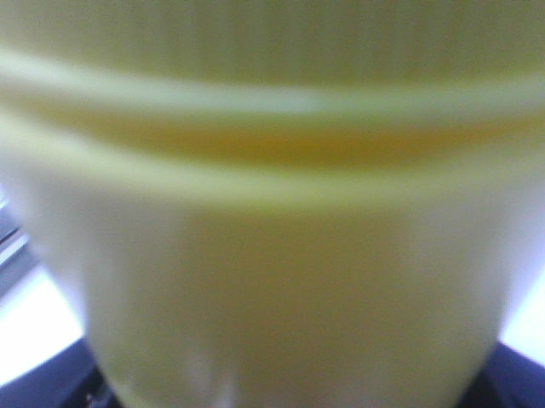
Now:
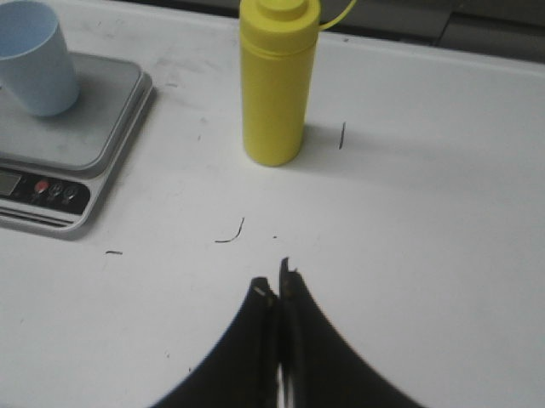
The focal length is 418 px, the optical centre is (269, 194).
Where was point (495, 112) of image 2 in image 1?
out of view
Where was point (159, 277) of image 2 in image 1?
out of view
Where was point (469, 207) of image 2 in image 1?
out of view
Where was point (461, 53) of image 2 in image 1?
out of view
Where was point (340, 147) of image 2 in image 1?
out of view
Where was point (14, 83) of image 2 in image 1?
out of view
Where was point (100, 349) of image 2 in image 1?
out of view
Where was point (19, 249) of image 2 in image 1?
out of view
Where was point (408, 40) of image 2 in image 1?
out of view
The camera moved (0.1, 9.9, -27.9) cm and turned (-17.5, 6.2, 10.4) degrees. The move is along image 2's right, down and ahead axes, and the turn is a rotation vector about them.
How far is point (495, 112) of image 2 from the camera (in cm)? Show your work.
In image 1: out of view, so can't triangulate
Depth by eye ≈ 48.9 cm
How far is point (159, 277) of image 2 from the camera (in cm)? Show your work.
In image 1: out of view, so can't triangulate
Depth by eye ≈ 37.4 cm
